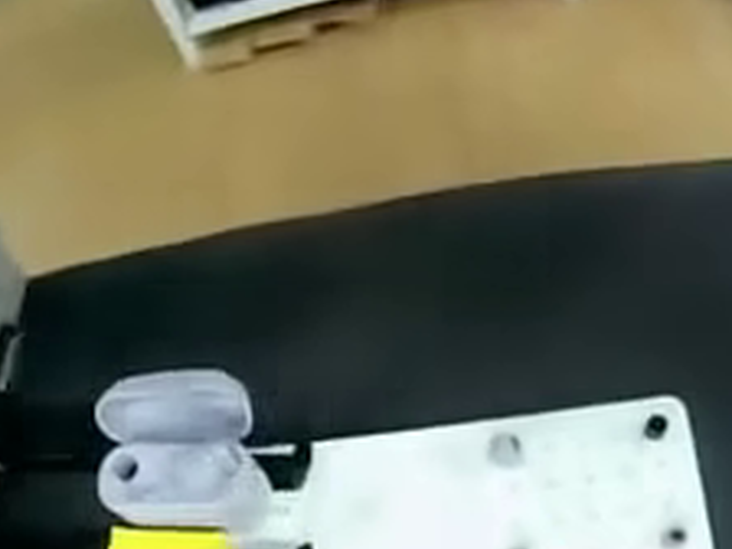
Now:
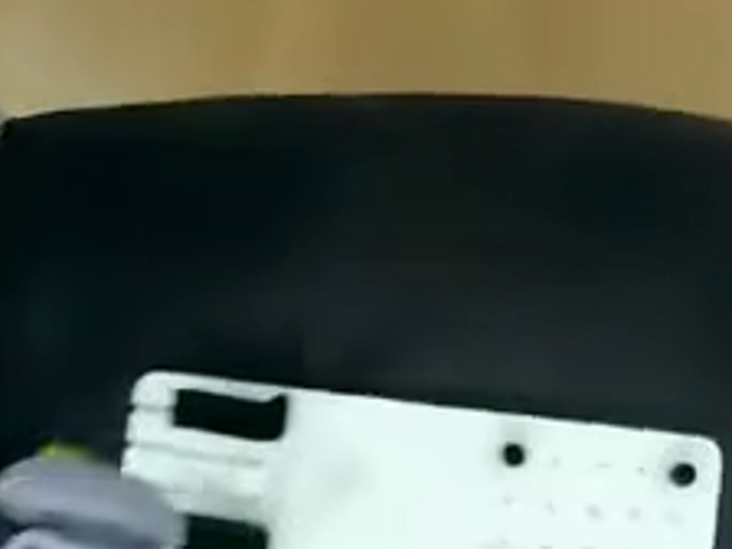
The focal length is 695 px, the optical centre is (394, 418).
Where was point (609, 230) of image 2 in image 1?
[550, 264]
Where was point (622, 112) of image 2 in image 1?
[542, 176]
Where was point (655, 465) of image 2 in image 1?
[631, 429]
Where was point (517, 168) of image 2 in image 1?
[467, 236]
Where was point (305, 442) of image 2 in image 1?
[325, 482]
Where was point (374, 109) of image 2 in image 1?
[343, 217]
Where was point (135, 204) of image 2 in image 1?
[154, 325]
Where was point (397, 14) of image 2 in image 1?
[350, 190]
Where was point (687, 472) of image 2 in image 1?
[659, 422]
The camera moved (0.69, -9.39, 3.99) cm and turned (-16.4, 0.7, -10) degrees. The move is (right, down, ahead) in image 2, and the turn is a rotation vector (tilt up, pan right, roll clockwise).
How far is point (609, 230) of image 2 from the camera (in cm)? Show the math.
In image 1: (550, 264)
Lens distortion: too large to triangulate
Depth: about 33.5 cm
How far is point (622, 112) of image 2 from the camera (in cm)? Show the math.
In image 1: (542, 176)
Lens distortion: too large to triangulate
Depth: about 34.5 cm
